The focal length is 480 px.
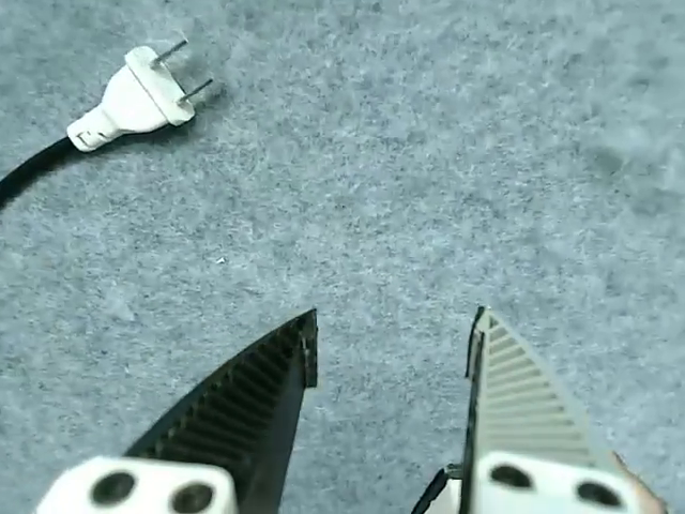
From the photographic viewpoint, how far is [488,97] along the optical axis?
15.3 centimetres

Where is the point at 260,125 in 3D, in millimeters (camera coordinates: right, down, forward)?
(-26, -43, 158)

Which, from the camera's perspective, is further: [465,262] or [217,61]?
[465,262]

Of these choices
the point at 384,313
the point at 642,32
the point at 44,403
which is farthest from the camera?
the point at 44,403

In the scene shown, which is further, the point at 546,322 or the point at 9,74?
the point at 546,322

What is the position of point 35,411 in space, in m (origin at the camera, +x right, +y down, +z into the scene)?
(-0.133, 0.067, 0.210)

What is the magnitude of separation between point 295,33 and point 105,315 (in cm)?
12.7

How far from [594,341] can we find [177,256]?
163 mm

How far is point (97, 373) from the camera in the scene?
20.1 centimetres

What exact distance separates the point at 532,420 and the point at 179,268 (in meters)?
0.134

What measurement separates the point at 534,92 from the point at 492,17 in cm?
2.6

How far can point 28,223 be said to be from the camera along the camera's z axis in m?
0.174

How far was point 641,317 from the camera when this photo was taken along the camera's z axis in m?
0.185

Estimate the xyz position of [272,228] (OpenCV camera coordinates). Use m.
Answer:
(-0.025, -0.010, 0.172)

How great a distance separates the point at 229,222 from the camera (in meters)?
0.172

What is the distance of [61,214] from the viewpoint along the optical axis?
0.565 feet

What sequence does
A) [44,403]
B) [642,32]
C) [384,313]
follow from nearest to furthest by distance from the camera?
[642,32] → [384,313] → [44,403]

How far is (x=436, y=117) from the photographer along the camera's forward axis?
155 mm

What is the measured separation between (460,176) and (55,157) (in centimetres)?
13.7

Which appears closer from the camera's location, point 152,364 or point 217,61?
point 217,61

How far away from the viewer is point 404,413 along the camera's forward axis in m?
0.205

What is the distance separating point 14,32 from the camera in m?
0.148

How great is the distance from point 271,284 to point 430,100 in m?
0.086
